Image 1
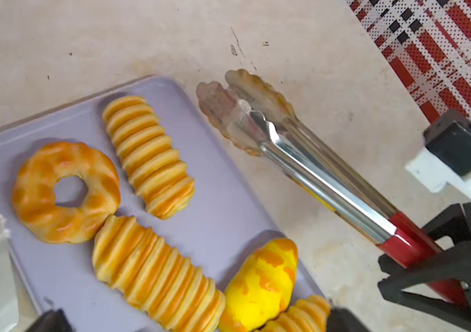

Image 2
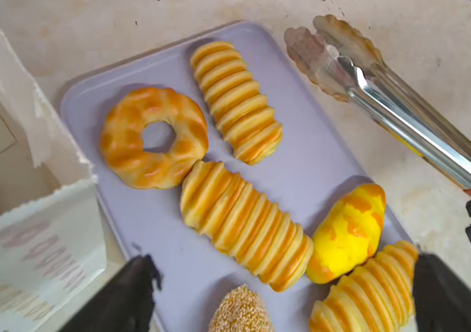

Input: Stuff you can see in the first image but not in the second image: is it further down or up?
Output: Up
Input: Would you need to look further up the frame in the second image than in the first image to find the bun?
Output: Yes
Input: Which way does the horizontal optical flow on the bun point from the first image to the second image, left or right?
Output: Right
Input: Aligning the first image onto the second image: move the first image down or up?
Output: Up
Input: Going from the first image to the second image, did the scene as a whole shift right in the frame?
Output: Yes
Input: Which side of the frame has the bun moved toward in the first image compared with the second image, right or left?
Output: Left
